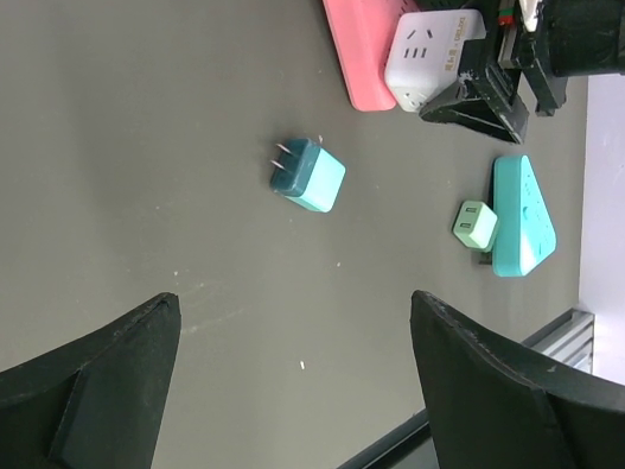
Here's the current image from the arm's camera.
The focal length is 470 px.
- To push the teal plug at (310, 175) toward the white cube socket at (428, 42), should I put my hand on the left or right side of the teal plug, as seen from the camera?
= left
- Suppose a haze effect is added that grows stronger toward the bottom of the picture; which of the teal plug or the white cube socket looks hazier?
= the teal plug
- Would it be a mistake to describe the white cube socket as being to the right of the teal plug in this photo?
= no
